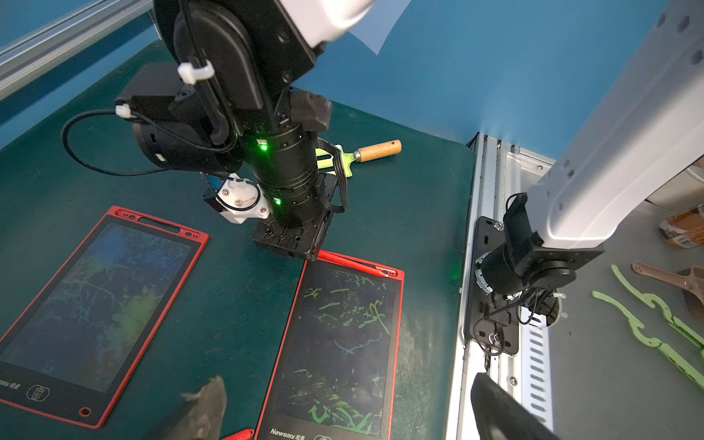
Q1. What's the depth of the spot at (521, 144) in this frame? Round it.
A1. 51 cm

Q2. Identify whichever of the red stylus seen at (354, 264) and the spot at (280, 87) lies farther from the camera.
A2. the red stylus seen at (354, 264)

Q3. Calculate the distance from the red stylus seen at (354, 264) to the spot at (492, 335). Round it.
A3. 20 cm

